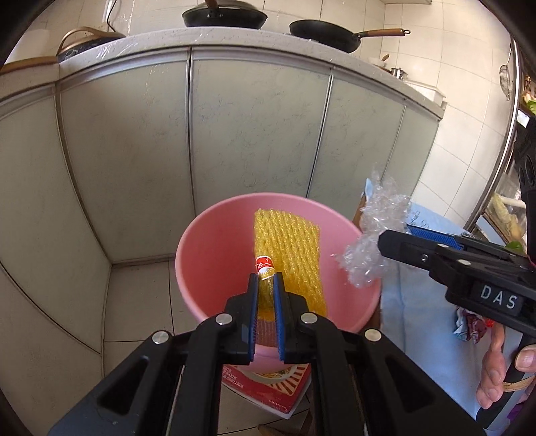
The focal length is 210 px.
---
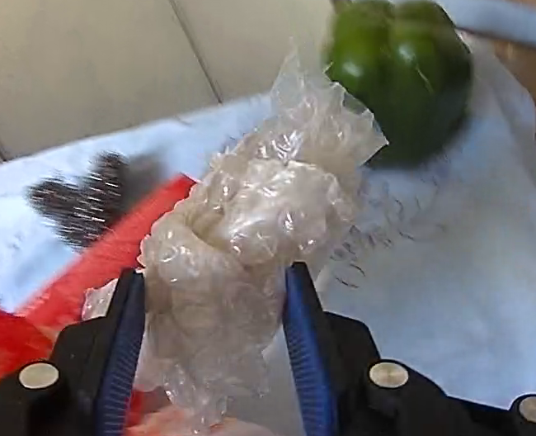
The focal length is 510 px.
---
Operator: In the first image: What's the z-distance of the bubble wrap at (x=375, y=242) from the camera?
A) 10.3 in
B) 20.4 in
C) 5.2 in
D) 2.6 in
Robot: C
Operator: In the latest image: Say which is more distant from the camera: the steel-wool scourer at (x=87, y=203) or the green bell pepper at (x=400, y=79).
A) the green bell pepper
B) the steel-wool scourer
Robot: B
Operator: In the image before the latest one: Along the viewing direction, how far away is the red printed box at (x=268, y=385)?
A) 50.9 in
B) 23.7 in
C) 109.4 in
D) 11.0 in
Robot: D
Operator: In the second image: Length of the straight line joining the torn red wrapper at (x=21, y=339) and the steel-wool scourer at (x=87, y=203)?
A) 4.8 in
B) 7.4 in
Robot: A
